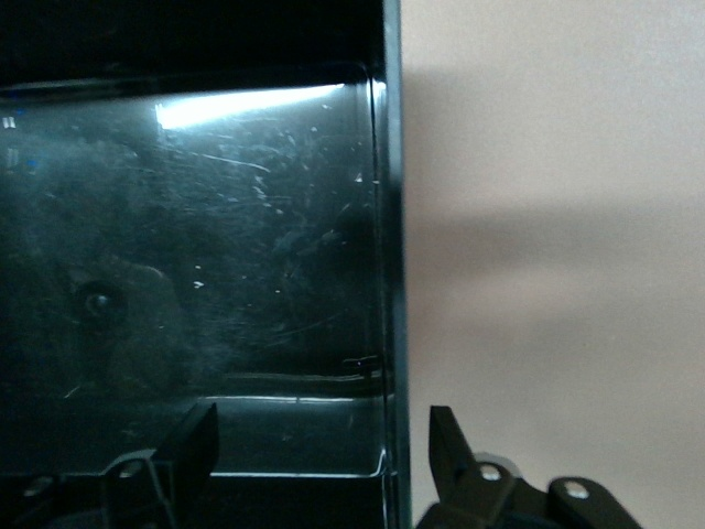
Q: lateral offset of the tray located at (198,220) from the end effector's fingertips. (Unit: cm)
Estimate: 6.7 cm to the left.
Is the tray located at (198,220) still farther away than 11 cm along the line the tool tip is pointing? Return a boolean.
False
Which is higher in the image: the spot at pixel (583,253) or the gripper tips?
The spot at pixel (583,253) is higher in the image.
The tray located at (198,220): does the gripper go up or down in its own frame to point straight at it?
Move up.
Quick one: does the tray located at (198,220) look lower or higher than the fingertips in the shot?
In the shot, the tray located at (198,220) appears higher than the fingertips.
